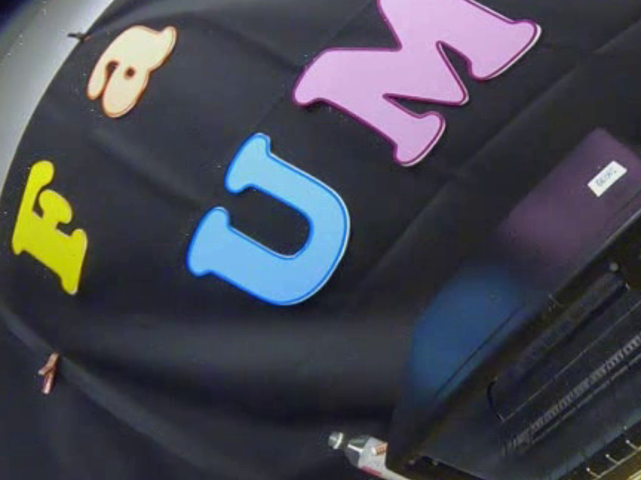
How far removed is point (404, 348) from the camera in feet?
3.08

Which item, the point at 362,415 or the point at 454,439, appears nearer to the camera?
the point at 454,439

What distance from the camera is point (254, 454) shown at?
111.1cm

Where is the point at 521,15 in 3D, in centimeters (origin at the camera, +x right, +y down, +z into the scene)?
(27.0, -46.7, 72.6)

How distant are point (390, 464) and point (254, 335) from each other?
708 millimetres

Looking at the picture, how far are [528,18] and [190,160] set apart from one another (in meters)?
0.69

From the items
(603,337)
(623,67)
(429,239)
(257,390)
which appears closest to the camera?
(603,337)

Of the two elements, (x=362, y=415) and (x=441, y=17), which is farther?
(x=362, y=415)

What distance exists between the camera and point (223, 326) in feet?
3.53

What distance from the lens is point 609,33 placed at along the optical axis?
0.68 m

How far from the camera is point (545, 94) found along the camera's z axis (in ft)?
2.46

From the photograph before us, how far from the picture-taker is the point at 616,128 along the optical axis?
72.1cm

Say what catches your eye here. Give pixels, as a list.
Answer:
- oven [588,322]

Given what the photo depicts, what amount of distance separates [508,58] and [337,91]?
298mm

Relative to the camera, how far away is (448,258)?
886 mm

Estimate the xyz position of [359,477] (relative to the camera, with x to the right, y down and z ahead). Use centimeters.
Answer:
(5.4, 63.5, 104.4)

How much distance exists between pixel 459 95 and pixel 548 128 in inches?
6.63

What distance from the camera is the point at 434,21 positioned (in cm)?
77.7
